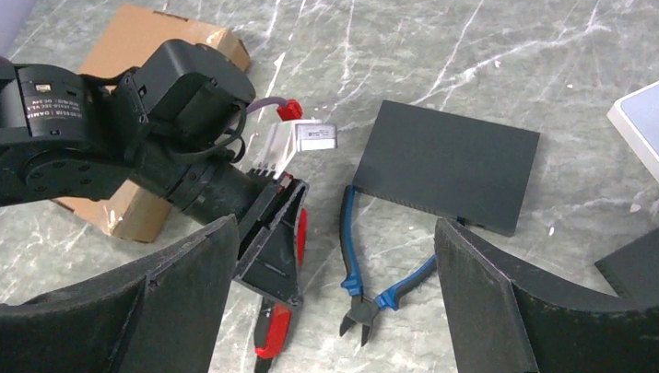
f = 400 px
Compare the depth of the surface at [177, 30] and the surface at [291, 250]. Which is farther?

The surface at [177, 30], it's more distant.

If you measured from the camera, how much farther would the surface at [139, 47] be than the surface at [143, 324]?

Estimated 0.413 m.

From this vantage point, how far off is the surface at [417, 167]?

About 0.390 m.

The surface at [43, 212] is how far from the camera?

0.548 m from the camera.

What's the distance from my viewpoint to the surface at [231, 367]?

I'd estimate 0.410 m.

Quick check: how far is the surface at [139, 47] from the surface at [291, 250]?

Close to 0.334 m.

